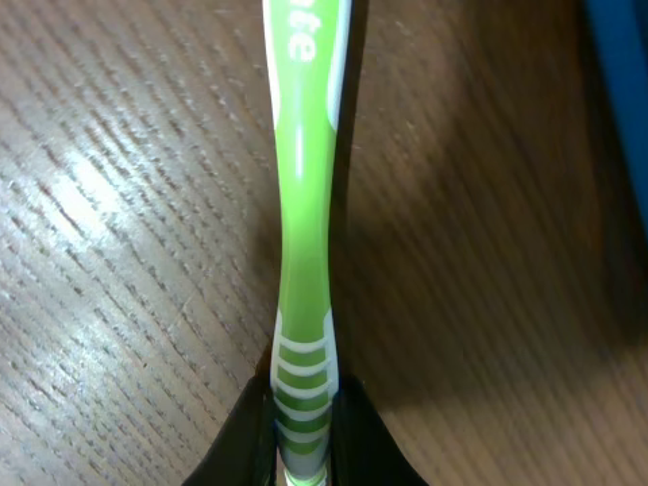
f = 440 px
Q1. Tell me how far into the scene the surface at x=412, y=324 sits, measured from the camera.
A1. 93 millimeters

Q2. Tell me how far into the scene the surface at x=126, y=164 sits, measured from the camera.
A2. 77 millimeters

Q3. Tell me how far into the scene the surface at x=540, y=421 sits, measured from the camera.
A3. 105 millimeters

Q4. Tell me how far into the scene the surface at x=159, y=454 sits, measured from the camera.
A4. 99 millimeters

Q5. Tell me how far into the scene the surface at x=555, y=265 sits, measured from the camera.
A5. 92 millimeters

